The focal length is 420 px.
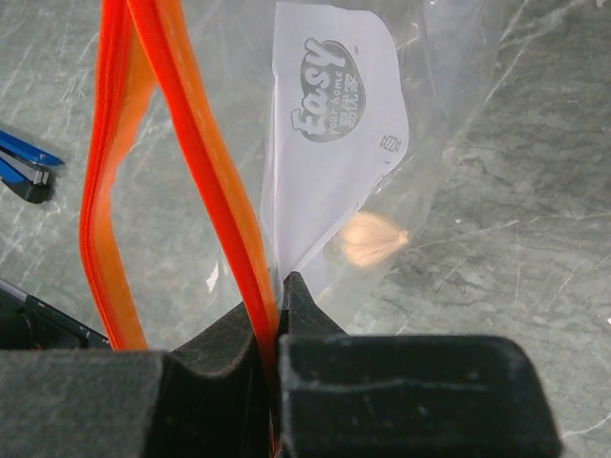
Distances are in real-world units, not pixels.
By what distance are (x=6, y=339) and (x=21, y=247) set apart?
4.89 inches

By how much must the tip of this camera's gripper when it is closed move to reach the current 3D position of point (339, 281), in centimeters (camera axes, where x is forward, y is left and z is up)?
(24.1, -4.0, -3.2)

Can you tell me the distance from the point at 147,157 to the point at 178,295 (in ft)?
0.527

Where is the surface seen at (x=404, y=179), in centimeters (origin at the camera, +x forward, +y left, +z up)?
(37.3, -8.8, 4.4)

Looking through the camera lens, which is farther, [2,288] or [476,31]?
[2,288]

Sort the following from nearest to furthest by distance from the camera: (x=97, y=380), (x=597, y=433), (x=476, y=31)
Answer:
(x=97, y=380), (x=597, y=433), (x=476, y=31)

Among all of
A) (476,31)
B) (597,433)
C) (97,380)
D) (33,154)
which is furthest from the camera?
(33,154)

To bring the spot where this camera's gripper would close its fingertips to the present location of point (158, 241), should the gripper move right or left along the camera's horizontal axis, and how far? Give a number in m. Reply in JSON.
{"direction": "left", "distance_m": 0.158}

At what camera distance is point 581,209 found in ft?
1.071

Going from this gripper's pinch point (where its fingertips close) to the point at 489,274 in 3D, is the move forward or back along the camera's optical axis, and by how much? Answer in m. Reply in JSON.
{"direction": "forward", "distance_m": 0.198}

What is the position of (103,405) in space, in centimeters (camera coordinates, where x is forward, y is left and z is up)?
(3.0, 1.5, -1.3)

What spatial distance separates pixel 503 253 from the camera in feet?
1.129

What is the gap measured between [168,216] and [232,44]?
0.198 metres

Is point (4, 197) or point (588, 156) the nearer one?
point (588, 156)

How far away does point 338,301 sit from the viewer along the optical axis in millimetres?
390

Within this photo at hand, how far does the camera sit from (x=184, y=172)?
45.3cm

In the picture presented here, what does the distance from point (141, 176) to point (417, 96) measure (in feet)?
1.022

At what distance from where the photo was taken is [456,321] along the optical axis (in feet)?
1.164

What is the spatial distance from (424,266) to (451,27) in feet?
0.690

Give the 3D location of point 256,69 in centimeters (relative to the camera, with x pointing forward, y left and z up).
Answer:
(42.7, 5.1, 16.6)

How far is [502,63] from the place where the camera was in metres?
0.349

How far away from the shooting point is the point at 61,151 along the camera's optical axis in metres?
0.517

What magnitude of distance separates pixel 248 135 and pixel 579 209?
0.995ft

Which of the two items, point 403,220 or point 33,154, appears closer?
point 403,220

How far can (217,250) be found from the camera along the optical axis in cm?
43.8

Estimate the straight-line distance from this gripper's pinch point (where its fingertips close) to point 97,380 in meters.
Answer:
0.118

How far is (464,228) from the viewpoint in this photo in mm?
355
